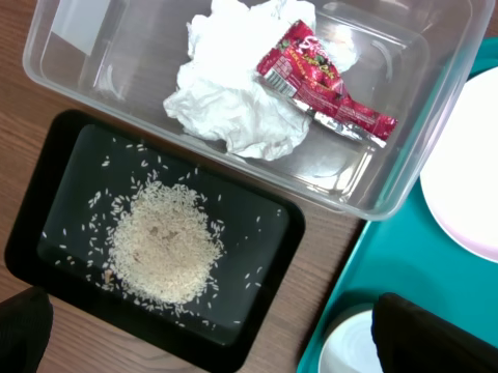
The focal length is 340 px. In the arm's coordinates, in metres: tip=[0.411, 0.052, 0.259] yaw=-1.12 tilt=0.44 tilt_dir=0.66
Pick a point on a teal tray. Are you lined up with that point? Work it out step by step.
Teal tray: at (407, 262)
Spot straight below the gripper: (236, 213)
Offset right in the image ≈ 0.172 m
Offset up in the image ≈ -0.046 m
Image right, in the arm's axes = (cos(yaw), sin(yaw)) = (cos(-1.12), sin(-1.12)) = (0.436, -0.900)
Image up, in the arm's axes = (-sin(yaw), cos(yaw)) = (0.900, 0.436)
Move = offset right × image right + offset up × image up = 0.172 × (0.436, -0.900) + (-0.046) × (0.900, 0.436) = (0.034, -0.175) m
New position = tip + move = (0.411, 0.052) + (0.034, -0.175) = (0.445, -0.123) m
Length of the move = √(0.034² + (-0.175)²) = 0.178 m
Lined up (within 0.02 m)? 0.178 ≥ 0.02, so no
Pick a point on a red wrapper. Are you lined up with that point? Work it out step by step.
Red wrapper: at (299, 72)
Spot straight below the gripper: (236, 213)
Offset right in the image ≈ 0.058 m
Offset up in the image ≈ 0.138 m
Image right, in the arm's axes = (cos(yaw), sin(yaw)) = (cos(-1.12), sin(-1.12)) = (0.436, -0.900)
Image up, in the arm's axes = (-sin(yaw), cos(yaw)) = (0.900, 0.436)
Move = offset right × image right + offset up × image up = 0.058 × (0.436, -0.900) + 0.138 × (0.900, 0.436) = (0.149, 0.008) m
New position = tip + move = (0.411, 0.052) + (0.149, 0.008) = (0.560, 0.060) m
Length of the move = √(0.149² + 0.008²) = 0.149 m
Lined up (within 0.02 m)? 0.149 ≥ 0.02, so no
